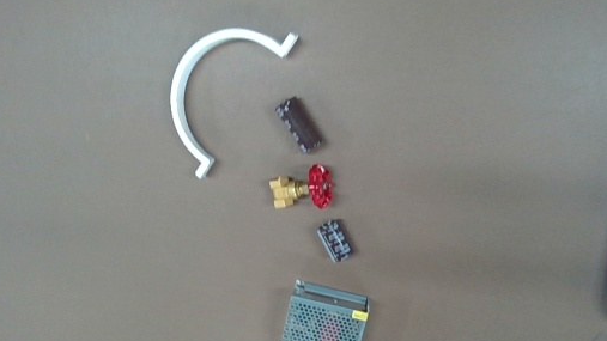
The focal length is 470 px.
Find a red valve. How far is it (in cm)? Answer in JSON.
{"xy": [320, 180], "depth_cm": 53.4}
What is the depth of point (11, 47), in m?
0.56
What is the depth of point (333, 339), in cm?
59.5
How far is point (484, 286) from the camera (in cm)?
59.9
